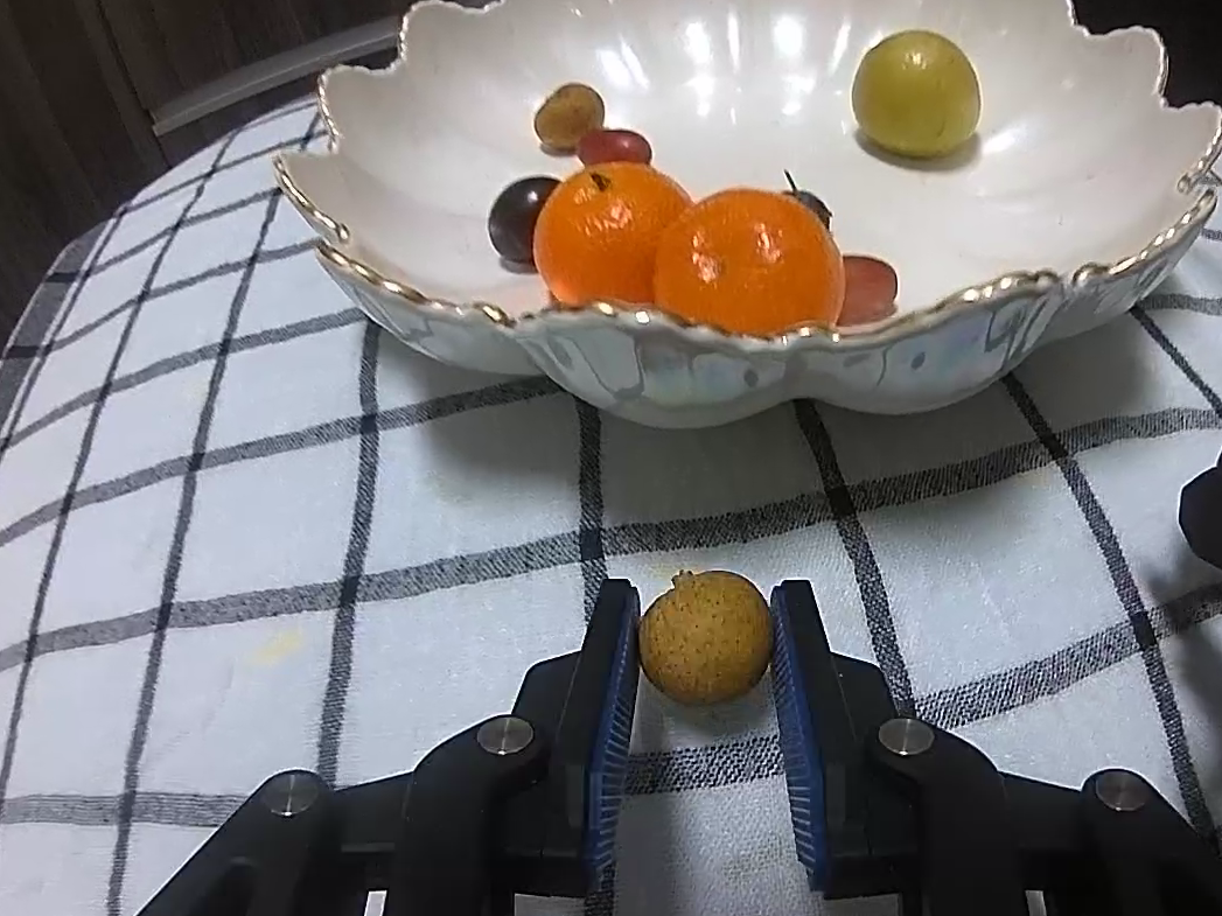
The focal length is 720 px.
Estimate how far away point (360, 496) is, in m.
0.174
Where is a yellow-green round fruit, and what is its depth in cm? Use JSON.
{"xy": [914, 95], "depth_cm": 22.1}
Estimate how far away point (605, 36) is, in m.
0.281
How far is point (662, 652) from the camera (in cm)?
11.2
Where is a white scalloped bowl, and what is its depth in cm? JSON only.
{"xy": [985, 250], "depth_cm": 20.8}
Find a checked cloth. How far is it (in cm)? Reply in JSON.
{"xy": [246, 515], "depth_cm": 16.9}
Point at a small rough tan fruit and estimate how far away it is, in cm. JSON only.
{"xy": [707, 637], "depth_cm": 11.0}
